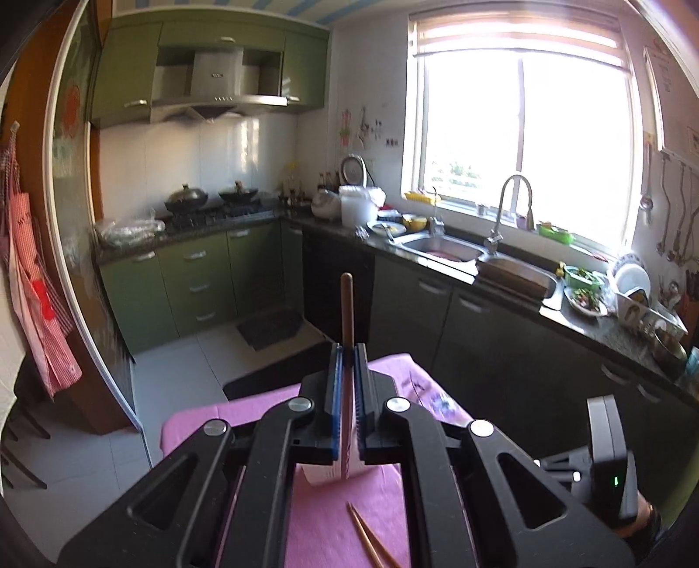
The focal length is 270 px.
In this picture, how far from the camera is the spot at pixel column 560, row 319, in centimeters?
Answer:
In this image, the depth of the spot at pixel column 560, row 319 is roughly 65.4cm.
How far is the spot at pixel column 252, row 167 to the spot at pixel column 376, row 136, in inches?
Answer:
In the real scene, the spot at pixel column 252, row 167 and the spot at pixel column 376, row 136 are separated by 41.8in, point to point.
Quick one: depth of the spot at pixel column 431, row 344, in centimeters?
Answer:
In this image, the depth of the spot at pixel column 431, row 344 is roughly 109.2cm.
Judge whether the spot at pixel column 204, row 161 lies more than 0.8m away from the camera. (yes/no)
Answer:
yes
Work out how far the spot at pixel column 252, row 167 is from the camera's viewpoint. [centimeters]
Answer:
From where the picture was taken, the spot at pixel column 252, row 167 is about 201.0cm away.
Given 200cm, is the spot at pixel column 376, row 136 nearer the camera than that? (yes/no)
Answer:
yes
